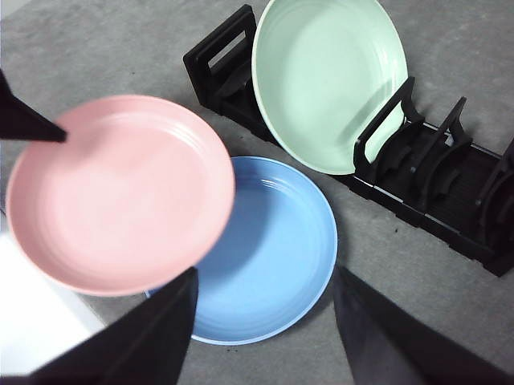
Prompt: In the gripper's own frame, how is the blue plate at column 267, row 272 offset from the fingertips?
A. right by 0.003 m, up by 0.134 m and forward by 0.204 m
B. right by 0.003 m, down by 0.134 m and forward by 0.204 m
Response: B

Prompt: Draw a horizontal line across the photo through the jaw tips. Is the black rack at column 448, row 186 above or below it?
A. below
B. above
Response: B

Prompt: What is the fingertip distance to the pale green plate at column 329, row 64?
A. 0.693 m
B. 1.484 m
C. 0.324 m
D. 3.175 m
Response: C

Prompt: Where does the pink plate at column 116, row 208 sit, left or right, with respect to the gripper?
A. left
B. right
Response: A

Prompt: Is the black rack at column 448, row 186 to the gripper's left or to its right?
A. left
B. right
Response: B

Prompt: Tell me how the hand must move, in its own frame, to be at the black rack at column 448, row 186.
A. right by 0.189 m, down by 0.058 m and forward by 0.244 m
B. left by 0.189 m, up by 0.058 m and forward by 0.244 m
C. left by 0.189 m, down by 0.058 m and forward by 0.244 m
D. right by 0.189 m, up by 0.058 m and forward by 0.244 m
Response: A

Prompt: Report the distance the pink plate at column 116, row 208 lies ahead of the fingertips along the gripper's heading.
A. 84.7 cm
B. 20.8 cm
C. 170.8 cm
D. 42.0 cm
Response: B

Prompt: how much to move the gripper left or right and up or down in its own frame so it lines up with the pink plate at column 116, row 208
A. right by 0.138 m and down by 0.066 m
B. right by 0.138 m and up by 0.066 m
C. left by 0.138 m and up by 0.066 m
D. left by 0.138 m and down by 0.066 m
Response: D

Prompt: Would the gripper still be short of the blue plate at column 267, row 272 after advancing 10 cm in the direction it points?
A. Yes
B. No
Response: A

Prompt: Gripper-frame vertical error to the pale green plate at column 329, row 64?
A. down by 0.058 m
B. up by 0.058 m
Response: B

